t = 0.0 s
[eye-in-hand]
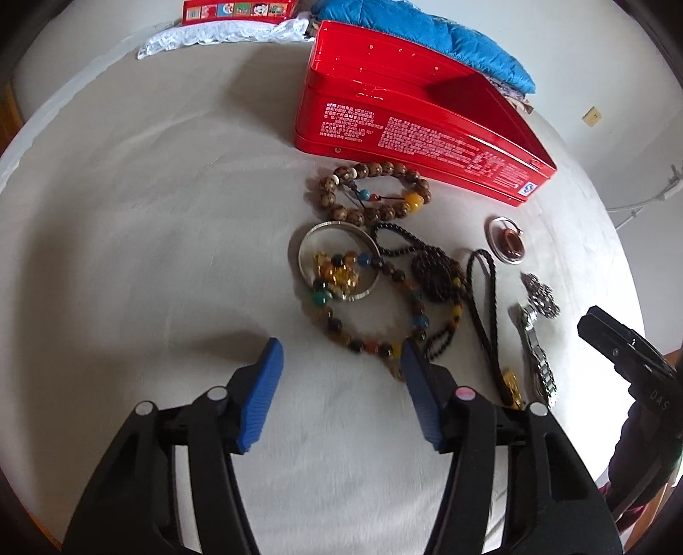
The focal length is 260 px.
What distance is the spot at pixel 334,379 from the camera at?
The spot at pixel 334,379 sits about 12.6 centimetres away.
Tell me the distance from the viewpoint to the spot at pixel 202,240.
Estimated at 13.6 centimetres.
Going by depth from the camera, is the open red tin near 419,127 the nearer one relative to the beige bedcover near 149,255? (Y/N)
N.
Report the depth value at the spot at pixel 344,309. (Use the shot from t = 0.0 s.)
Looks like 14.3 centimetres.
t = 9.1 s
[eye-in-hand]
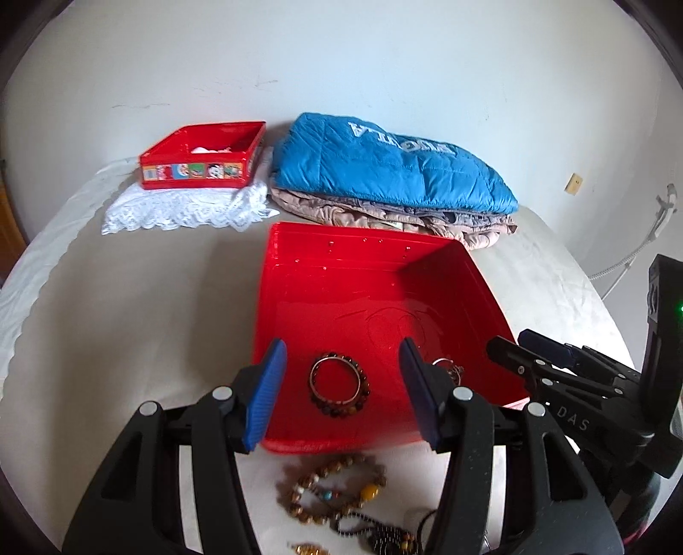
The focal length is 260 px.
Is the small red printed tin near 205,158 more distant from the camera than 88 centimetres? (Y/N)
N.
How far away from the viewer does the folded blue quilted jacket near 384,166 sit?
That's 39.9 centimetres.
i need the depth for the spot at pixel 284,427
The depth is 20.2 centimetres.
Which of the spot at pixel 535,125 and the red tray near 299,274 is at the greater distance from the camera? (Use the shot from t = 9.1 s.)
The spot at pixel 535,125.
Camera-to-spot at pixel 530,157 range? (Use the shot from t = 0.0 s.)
Depth: 17.1 centimetres.
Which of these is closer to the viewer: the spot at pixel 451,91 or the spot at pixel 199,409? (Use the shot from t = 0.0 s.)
Pretty sure it's the spot at pixel 199,409.
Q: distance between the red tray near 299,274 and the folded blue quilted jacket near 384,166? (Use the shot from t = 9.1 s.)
It comes to 22.6 centimetres.
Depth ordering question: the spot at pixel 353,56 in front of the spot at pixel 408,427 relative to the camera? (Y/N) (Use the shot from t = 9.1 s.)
N.
